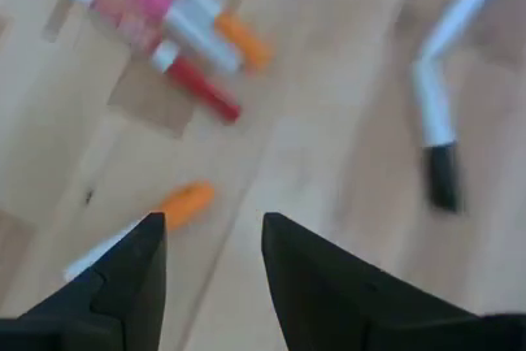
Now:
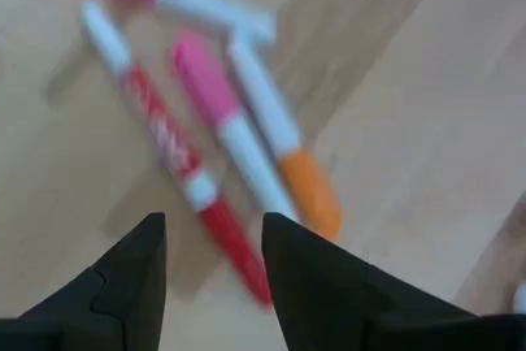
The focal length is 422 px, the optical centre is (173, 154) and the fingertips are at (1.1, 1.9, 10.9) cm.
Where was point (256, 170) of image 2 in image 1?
[200, 35]
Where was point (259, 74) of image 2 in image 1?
out of view
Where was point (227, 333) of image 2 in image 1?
[214, 152]
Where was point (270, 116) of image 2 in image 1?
out of view
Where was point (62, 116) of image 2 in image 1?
[62, 46]
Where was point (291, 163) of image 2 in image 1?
[224, 23]
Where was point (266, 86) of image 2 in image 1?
out of view
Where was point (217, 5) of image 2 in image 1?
out of view
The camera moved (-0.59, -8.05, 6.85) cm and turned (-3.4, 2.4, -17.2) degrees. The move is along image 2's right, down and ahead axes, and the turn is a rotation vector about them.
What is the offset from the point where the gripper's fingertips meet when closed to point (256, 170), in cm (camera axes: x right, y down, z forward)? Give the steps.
In image 1: (200, 35)
Lens distortion: small
Corrected for the turn = (200, 35) rotated by (3.4, -2.4, 17.2) degrees = (221, 19)
Shift in y = 19 - 170 = -151 px
Pixels from centre = 19 - 154 = -135 px
Depth = (focal length × move down - pixels from centre × move ahead) / shift = (422 × (-8.05) - (-135) × 6.85) / (-151) = (-3397.1 - (-924.75)) / (-151) = -2472.35 / (-151) = 16.4 cm
Right of the camera = (x - centre x) × depth / focal length = (256 - 173) × 16.4 / 422 = 3.2 cm
Down from the camera = (y - centre y) × depth / focal length = (170 - 154) × 16.4 / 422 = 0.6 cm
Offset = (right, down, depth) - fingertips = (3.2, 0.6, 16.4) - (1.1, 1.9, 10.9) = (2.1, -1.3, 5.5) cm
Would closing now pinch that exact spot? no
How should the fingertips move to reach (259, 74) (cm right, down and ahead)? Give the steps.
In image 1: out of view, so can't triangulate
Depth ≈ 16.6 cm
Right of the camera = (x - centre x) × depth / focal length = (259 - 173) × 16.6 / 422 = 3.4 cm
Down from the camera = (y - centre y) × depth / focal length = (74 - 154) × 16.6 / 422 = -3.1 cm
Offset = (right, down, depth) - fingertips = (3.4, -3.1, 16.6) - (1.1, 1.9, 10.9) = (2.3, -5.0, 5.7) cm
Would closing now pinch that exact spot? no
